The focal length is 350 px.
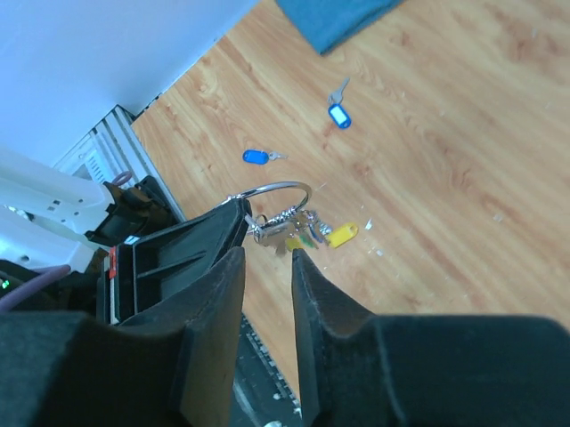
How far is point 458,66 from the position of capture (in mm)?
502

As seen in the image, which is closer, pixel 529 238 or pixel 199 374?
pixel 199 374

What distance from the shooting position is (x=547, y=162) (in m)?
0.430

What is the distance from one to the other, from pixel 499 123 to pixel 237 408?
535 millimetres

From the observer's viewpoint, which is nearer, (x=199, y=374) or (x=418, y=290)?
(x=199, y=374)

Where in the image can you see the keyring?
[283,188]

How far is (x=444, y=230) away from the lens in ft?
1.485

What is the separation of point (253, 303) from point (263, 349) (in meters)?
0.066

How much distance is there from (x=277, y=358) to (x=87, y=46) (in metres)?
0.629

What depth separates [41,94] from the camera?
63.9cm

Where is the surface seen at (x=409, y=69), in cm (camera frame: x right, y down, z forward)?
(19.4, -21.7, 52.7)

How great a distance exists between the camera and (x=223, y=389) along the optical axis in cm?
9.7

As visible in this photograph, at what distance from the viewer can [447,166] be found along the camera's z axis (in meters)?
0.471

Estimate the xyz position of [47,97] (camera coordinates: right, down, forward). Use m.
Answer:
(-0.445, -0.216, 0.649)

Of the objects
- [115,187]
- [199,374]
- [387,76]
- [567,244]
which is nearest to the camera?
[199,374]

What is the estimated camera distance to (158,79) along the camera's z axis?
0.753m

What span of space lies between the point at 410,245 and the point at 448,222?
0.058m

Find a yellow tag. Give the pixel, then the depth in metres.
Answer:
(342, 234), 0.496 metres

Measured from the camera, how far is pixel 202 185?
0.611 m
